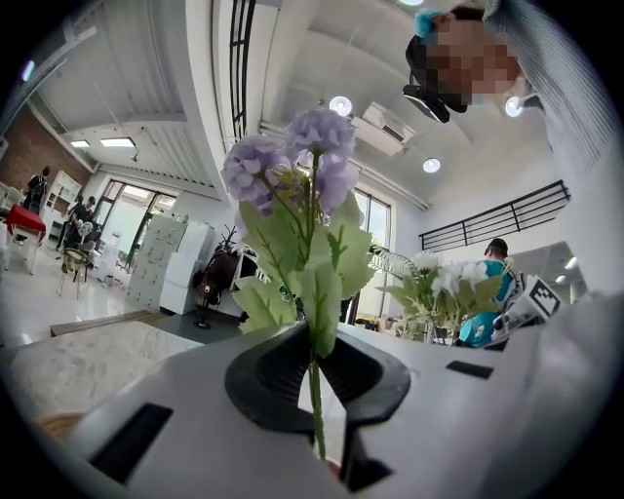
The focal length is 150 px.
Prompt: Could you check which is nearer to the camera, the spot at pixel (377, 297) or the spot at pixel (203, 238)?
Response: spot at pixel (203, 238)

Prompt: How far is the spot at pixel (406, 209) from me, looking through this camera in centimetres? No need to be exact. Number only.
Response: 484

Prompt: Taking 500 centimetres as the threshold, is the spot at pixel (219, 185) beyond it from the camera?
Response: No

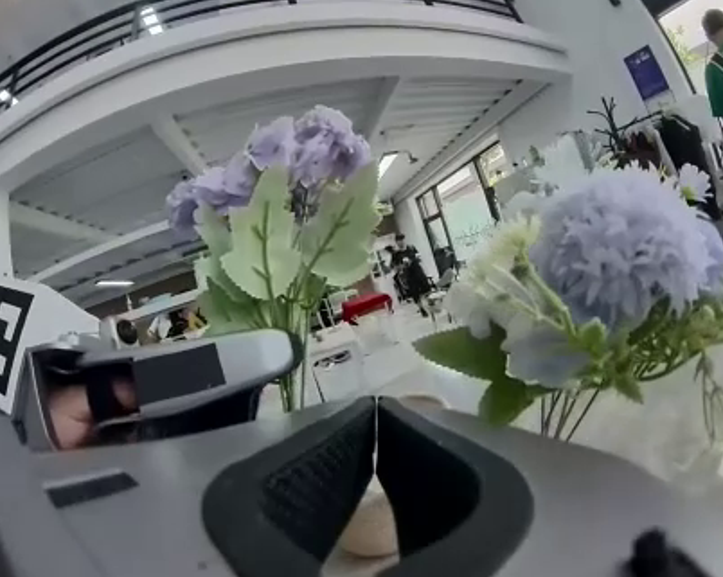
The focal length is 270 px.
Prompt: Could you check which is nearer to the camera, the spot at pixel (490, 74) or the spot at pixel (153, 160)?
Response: spot at pixel (490, 74)

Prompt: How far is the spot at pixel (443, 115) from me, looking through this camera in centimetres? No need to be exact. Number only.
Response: 313

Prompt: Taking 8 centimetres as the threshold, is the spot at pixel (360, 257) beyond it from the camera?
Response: Yes

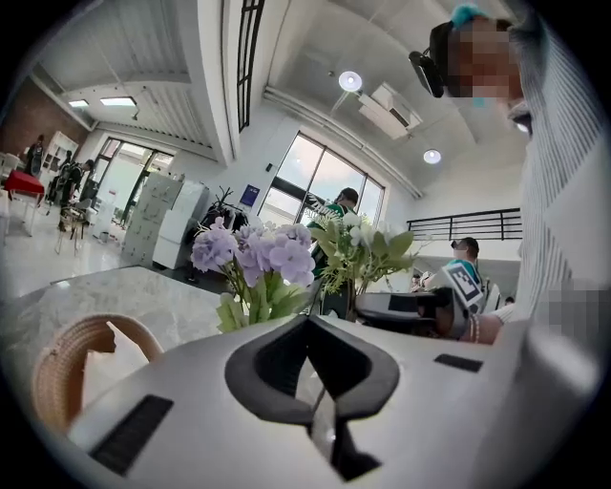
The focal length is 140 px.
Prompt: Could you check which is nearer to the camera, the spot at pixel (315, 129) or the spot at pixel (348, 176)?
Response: spot at pixel (315, 129)

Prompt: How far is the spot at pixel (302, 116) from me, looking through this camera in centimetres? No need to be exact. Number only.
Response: 320

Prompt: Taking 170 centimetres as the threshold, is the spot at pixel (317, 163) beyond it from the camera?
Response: Yes

